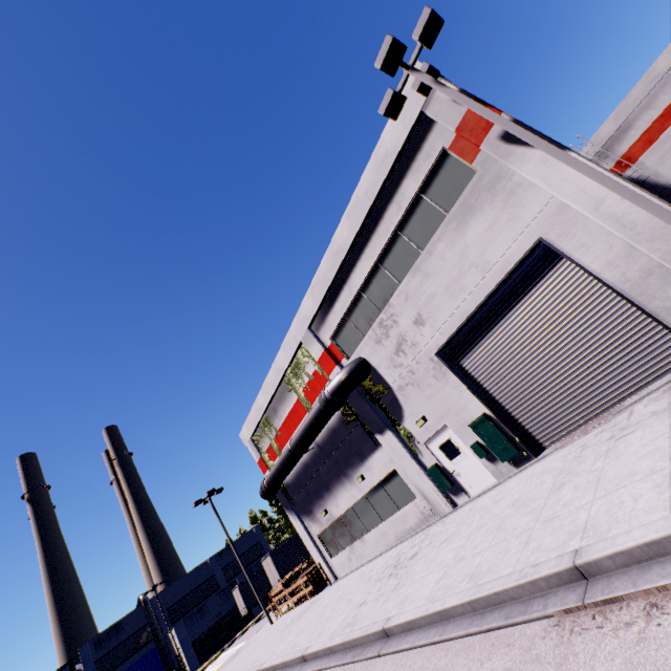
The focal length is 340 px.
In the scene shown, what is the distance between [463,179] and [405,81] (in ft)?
10.8

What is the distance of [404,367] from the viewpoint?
530 inches

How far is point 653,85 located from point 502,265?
2427 centimetres

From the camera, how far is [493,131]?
9.51 metres

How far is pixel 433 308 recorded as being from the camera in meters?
12.1

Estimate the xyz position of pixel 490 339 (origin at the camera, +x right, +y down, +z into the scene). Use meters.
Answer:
(5.16, 0.12, 11.20)

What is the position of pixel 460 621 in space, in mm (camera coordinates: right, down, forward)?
(2133, 4863, 5711)

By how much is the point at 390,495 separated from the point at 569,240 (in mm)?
12484

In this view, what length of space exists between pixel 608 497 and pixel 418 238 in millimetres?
9208

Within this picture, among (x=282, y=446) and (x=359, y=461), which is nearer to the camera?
(x=359, y=461)

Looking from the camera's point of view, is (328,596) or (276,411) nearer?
(328,596)

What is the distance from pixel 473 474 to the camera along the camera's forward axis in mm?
12336

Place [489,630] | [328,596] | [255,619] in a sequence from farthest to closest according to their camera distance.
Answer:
[255,619]
[328,596]
[489,630]

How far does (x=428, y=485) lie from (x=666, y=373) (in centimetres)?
853

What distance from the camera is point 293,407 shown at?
63.6ft

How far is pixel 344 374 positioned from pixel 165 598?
51.9 meters

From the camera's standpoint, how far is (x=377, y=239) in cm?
1315

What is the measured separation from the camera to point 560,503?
627 centimetres

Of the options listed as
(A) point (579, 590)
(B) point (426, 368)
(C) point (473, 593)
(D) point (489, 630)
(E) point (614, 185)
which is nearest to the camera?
(A) point (579, 590)

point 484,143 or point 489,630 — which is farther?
point 484,143

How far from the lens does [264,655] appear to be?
1488cm

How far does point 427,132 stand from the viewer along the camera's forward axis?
36.1 feet

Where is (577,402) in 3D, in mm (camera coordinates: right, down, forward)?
(7074, 1949, 9820)
